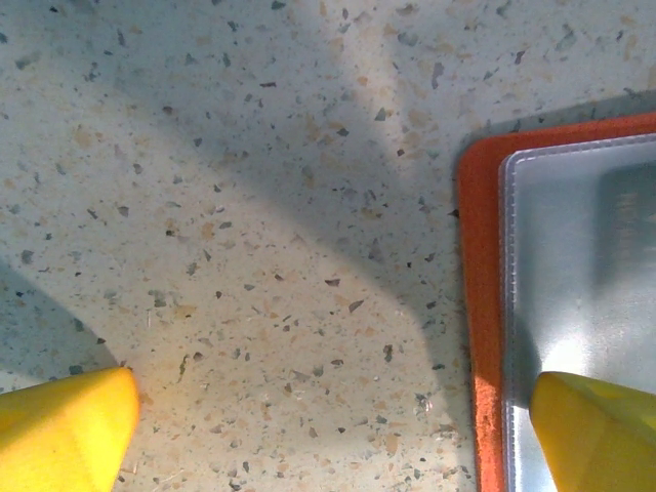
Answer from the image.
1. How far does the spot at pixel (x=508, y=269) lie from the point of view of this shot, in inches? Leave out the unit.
3.5
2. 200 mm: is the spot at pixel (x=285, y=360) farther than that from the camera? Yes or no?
No
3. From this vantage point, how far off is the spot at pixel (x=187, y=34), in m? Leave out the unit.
0.079
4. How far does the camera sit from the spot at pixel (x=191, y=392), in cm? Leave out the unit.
9.5
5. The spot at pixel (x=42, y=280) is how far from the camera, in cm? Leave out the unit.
8.8
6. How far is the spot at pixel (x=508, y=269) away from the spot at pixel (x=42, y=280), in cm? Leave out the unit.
10.4
